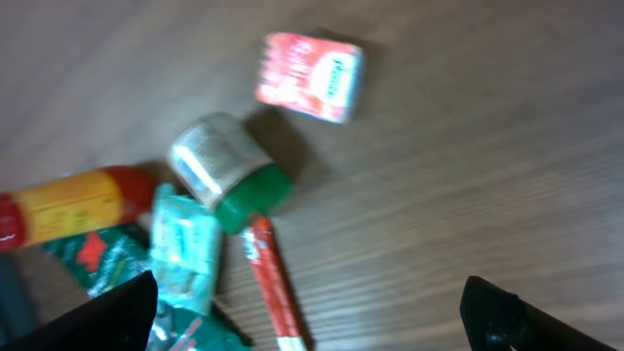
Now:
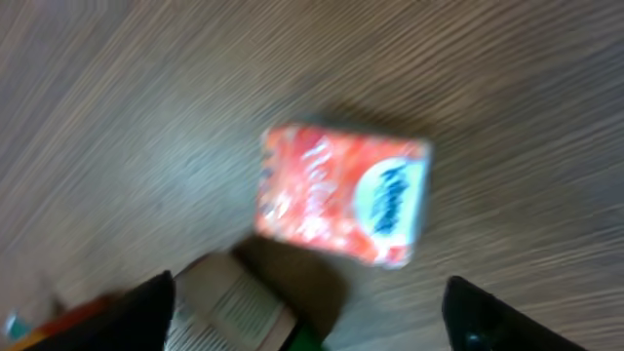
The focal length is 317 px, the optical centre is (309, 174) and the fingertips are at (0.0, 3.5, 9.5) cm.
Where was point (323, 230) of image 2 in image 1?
[295, 94]
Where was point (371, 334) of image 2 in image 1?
[321, 182]
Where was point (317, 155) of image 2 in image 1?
[297, 48]
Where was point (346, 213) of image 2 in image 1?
[309, 84]
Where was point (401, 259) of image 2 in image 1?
[339, 117]
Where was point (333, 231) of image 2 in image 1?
[301, 95]
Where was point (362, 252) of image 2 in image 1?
[316, 109]
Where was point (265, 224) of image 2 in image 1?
[263, 91]
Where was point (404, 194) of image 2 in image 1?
[341, 74]
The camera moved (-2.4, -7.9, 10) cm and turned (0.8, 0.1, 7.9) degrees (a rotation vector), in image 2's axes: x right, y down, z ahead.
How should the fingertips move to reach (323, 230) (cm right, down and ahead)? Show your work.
Same point in image 1: (295, 94)
Lens distortion: small
Corrected for the turn = (295, 94) rotated by (-0.8, -0.1, -7.9) degrees = (284, 101)
Parallax in y = 101 - 230 = -129 px
Pixels from centre = 101 - 174 = -73 px
Depth = (focal length * move down - pixels from centre * move ahead) / parallax = (317 * (-7.9) - (-73) * 10) / (-129) = (-2504.3 - (-730)) / (-129) = -1774.3 / (-129) = 13.8 cm
Right of the camera = (x - centre x) * depth / focal length = (323 - 309) * 13.8 / 317 = 0.6 cm
Down from the camera = (y - centre y) * depth / focal length = (230 - 174) * 13.8 / 317 = 2.4 cm
From the fingertips = (right, down, depth) - fingertips = (0.6, 2.4, 13.8) - (0.0, 3.5, 9.5) = (0.6, -1.1, 4.3) cm
Between the fingers? no
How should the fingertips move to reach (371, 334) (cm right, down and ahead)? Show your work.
Same point in image 1: (321, 182)
Lens distortion: small
Corrected for the turn = (321, 182) rotated by (-0.8, -0.1, -7.9) degrees = (322, 185)
Parallax in y = 185 - 334 = -149 px
Pixels from centre = 185 - 174 = 11 px
Depth = (focal length * move down - pixels from centre * move ahead) / parallax = (317 * (-7.9) - 11 * 10) / (-149) = (-2504.3 - 110) / (-149) = -2614.3 / (-149) = 17.5 cm
Right of the camera = (x - centre x) * depth / focal length = (371 - 309) * 17.5 / 317 = 3.4 cm
Down from the camera = (y - centre y) * depth / focal length = (334 - 174) * 17.5 / 317 = 8.8 cm
From the fingertips = (right, down, depth) - fingertips = (3.4, 8.8, 17.5) - (0.0, 3.5, 9.5) = (3.4, 5.3, 8.0) cm
Between the fingers? no
